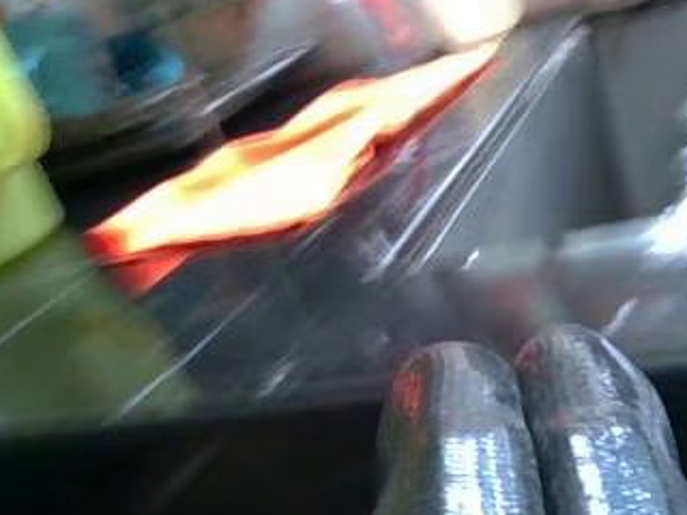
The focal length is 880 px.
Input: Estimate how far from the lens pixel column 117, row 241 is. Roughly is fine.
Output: 463mm
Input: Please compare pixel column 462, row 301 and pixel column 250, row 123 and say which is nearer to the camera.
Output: pixel column 462, row 301
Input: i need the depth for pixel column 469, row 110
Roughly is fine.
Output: 507mm
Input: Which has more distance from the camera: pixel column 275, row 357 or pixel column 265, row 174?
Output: pixel column 265, row 174
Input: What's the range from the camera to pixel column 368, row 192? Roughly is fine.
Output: 419mm
